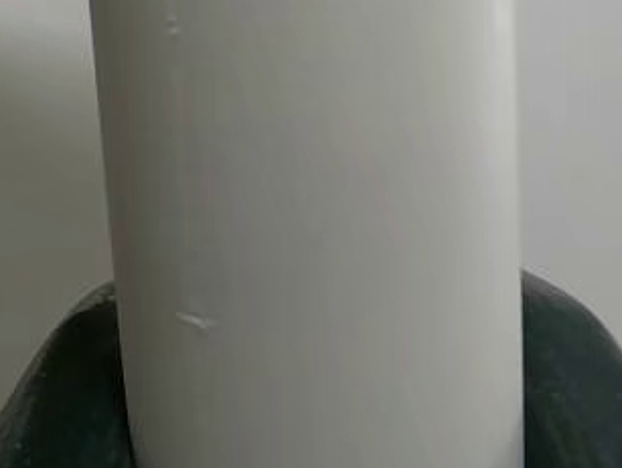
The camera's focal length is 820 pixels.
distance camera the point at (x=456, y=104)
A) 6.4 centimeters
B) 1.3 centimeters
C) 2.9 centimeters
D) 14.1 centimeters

A

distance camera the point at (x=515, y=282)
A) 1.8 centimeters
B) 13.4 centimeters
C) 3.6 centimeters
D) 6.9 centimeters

D

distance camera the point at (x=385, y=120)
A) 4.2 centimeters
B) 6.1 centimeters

B

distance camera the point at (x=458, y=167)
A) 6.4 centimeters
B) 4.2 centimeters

A

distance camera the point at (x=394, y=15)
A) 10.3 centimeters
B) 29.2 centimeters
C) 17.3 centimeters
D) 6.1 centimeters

D

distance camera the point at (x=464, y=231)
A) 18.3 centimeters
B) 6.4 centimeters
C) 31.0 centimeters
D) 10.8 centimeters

B

